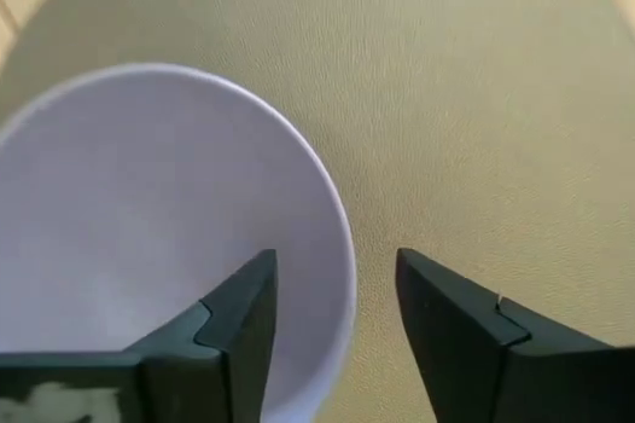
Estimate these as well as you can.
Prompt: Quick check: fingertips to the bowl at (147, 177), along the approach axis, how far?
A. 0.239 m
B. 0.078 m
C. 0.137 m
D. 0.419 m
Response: B

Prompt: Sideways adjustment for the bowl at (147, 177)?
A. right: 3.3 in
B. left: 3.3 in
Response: B

